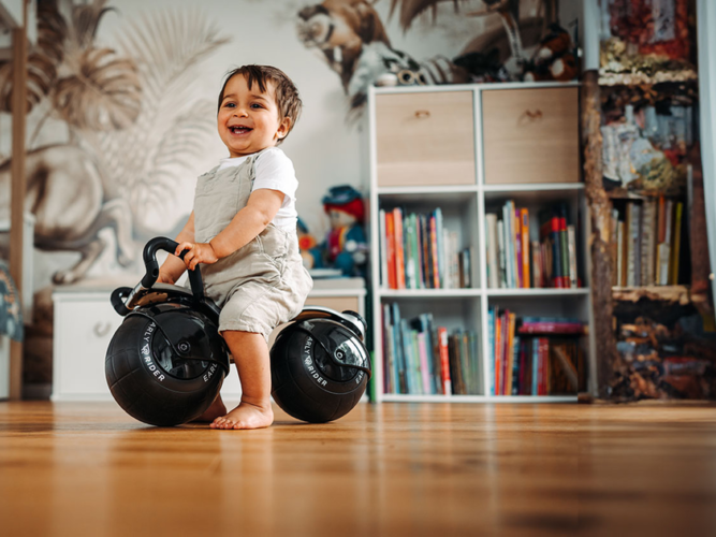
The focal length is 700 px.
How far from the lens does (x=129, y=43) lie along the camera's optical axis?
2973 mm

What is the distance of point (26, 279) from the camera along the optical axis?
111 inches

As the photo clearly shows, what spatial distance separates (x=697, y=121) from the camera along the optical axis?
189 centimetres

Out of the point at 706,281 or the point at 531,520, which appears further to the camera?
the point at 706,281

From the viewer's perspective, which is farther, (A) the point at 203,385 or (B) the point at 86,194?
(B) the point at 86,194

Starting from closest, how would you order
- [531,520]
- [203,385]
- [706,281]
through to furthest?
[531,520], [203,385], [706,281]

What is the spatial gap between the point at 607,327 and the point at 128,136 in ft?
6.74

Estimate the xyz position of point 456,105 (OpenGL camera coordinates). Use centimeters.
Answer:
(36, 59, -252)

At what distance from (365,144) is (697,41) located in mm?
1269

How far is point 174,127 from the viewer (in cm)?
294

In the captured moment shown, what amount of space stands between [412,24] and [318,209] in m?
0.87

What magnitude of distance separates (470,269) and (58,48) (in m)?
1.98

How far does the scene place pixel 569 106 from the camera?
2.51 m

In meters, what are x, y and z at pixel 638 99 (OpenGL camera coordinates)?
(0.84, 0.51, -2.11)

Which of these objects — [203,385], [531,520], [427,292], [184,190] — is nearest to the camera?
[531,520]

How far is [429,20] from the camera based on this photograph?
292 centimetres

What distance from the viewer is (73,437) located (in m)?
1.09

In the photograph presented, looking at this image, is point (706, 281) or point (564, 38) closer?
point (706, 281)

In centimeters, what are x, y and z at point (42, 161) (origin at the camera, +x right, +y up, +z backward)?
(-134, 45, -295)

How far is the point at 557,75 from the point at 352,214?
933 mm

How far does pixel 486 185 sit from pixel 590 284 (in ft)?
1.67

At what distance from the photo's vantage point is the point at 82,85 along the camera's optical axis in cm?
297

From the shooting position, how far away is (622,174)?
84.0 inches
